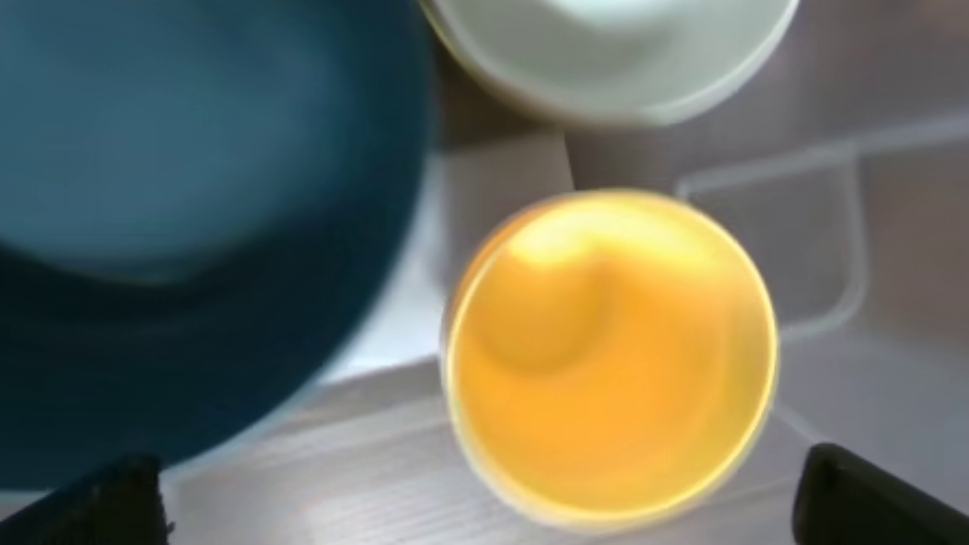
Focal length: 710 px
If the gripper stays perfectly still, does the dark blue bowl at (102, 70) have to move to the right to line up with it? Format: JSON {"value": true}
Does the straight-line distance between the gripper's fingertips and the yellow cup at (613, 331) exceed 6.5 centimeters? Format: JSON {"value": true}
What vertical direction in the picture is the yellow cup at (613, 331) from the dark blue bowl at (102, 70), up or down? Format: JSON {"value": "down"}
